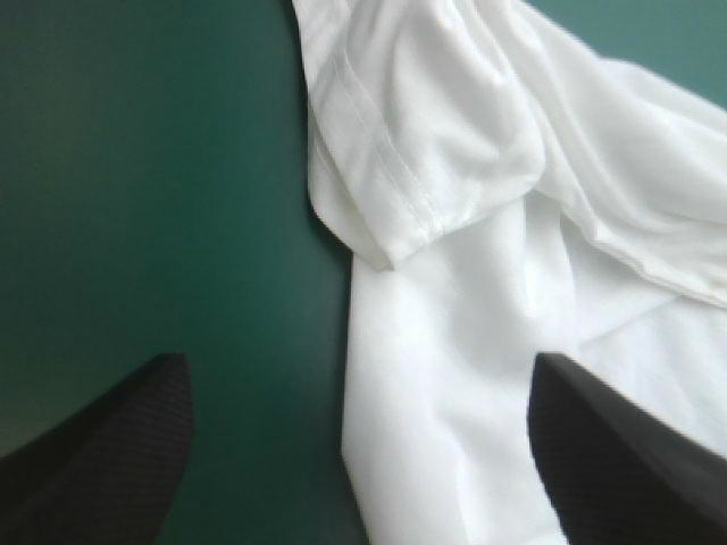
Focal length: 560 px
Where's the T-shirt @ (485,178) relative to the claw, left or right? Right.
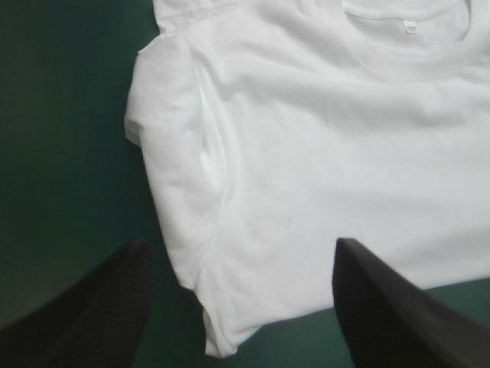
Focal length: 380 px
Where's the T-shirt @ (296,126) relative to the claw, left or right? Right.
